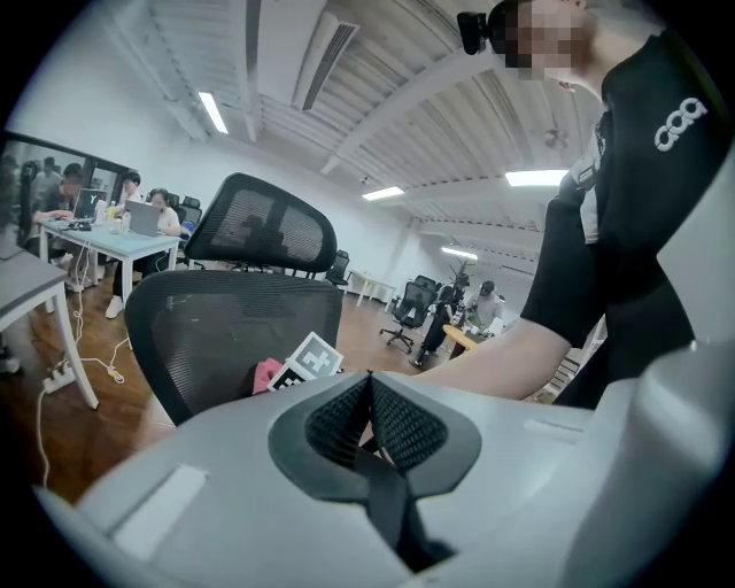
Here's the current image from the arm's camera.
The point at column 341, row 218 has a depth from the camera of 3.97 m.
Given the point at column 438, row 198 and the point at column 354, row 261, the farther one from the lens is the point at column 354, row 261.
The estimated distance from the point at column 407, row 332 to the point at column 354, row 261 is 2.23 m.
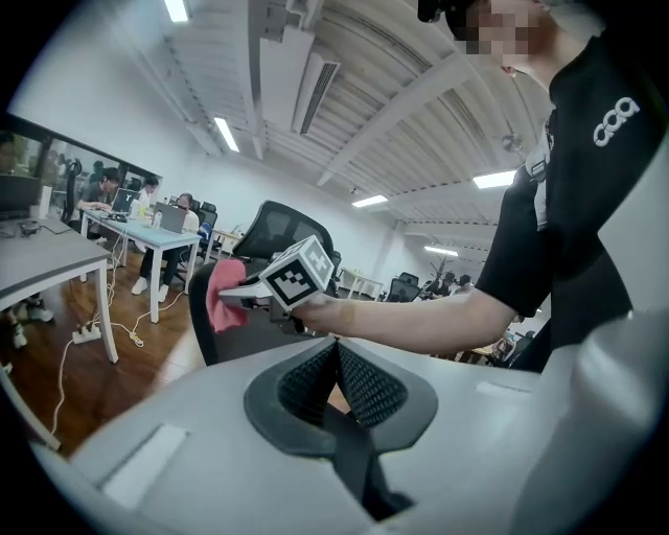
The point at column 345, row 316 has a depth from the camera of 0.22 m.
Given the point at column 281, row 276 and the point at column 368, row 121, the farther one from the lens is the point at column 368, row 121.
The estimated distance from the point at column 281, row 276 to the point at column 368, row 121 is 2.45 m.
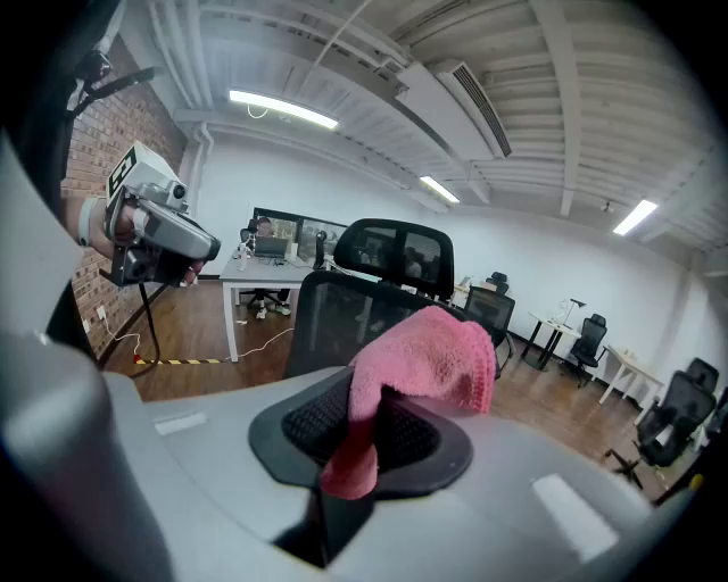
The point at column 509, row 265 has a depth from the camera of 3.05 m.
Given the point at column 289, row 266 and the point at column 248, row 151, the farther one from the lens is the point at column 248, row 151.
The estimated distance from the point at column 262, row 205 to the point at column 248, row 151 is 0.95 m.
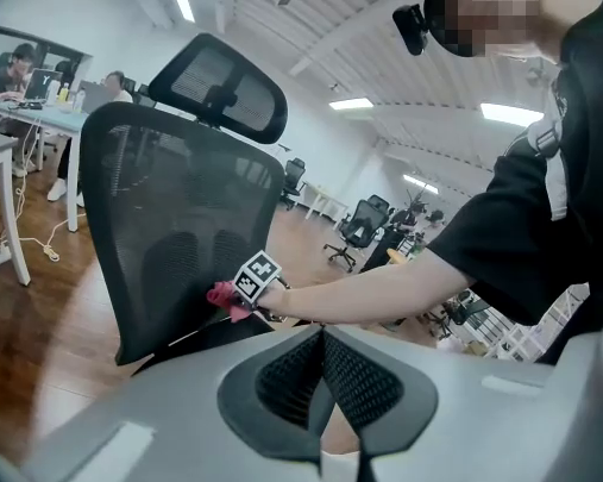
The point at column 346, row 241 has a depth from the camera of 2.56 m.
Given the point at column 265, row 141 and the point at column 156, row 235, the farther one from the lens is the point at column 265, row 141.
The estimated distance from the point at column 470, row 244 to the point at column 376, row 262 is 2.40 m.
